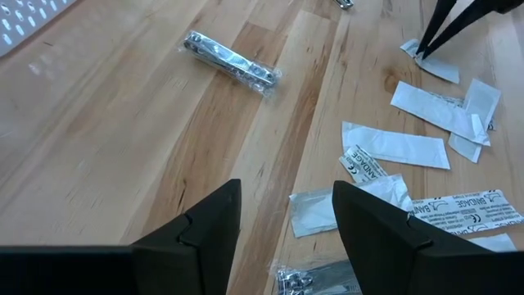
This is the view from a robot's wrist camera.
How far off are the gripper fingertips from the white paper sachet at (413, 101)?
I'd put it at 8 inches.
